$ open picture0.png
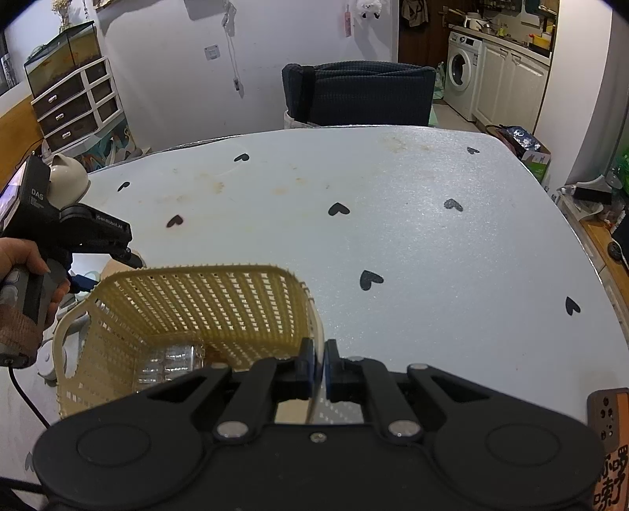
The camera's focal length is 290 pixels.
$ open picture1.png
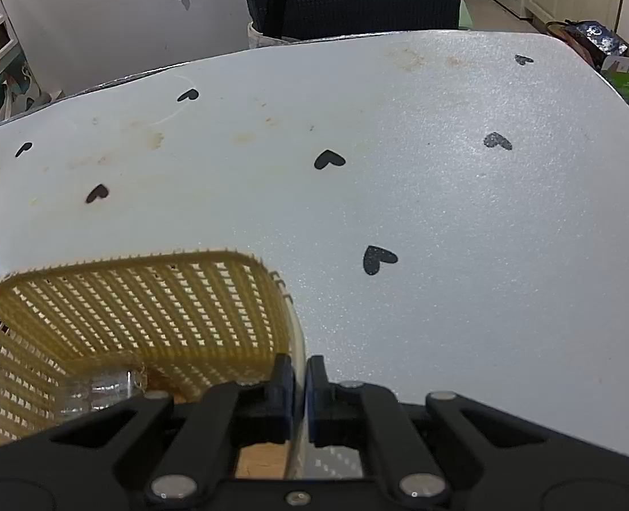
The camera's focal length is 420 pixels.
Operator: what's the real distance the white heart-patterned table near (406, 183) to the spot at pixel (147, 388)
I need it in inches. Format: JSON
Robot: {"estimate_in": 10}
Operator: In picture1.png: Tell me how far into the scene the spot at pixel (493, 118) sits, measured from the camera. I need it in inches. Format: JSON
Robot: {"estimate_in": 15}
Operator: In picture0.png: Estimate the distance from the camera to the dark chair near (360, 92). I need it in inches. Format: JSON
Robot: {"estimate_in": 23}
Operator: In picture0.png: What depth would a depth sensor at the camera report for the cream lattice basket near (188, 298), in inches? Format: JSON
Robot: {"estimate_in": 8}
